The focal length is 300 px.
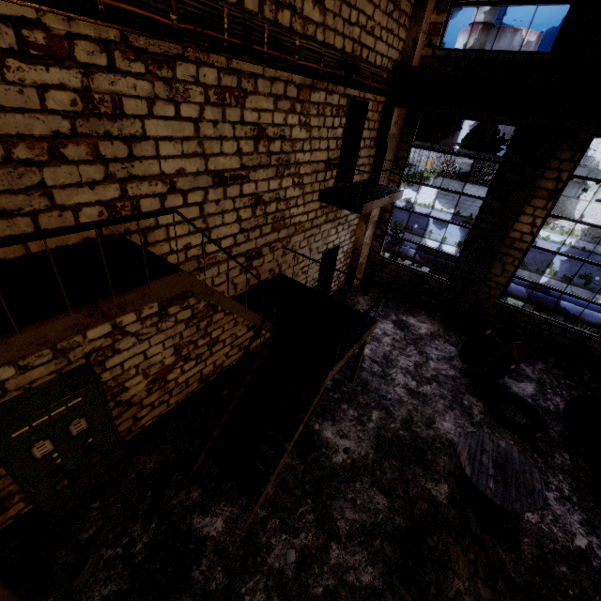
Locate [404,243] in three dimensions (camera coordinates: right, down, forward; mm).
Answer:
(5458, -2988, 15805)

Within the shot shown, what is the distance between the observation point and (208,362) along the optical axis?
744 cm

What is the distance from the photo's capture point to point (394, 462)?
6.55 meters

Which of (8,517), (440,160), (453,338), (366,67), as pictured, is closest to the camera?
(8,517)

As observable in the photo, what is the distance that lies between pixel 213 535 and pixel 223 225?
18.2 feet

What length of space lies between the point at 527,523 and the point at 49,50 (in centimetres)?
1023

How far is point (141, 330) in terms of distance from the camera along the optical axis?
544cm

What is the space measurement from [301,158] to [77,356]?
19.8 ft

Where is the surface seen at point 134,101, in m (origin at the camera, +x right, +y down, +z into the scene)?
(-2.15, -2.58, 3.90)

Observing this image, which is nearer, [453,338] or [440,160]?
[453,338]

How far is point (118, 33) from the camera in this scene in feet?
11.5

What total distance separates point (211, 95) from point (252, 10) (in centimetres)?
144

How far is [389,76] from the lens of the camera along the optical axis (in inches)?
341

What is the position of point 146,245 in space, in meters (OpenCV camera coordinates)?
(-2.49, -0.89, 4.84)

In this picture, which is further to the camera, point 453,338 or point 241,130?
point 453,338

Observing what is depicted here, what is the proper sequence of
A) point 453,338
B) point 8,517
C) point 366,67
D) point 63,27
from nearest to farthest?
point 63,27, point 8,517, point 366,67, point 453,338

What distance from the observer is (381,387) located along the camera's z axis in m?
8.32

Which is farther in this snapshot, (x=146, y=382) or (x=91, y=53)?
(x=146, y=382)

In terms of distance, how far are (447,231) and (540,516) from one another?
2004cm

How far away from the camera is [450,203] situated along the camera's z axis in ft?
101

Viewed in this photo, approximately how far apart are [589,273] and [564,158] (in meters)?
13.8

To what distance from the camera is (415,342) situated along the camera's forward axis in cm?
1020

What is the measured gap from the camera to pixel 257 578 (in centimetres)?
471
